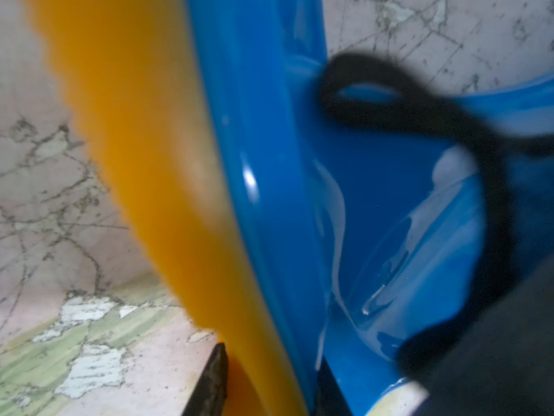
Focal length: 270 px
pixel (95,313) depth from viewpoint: 108 millimeters
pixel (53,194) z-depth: 90 millimeters
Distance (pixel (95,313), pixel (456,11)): 204 millimeters
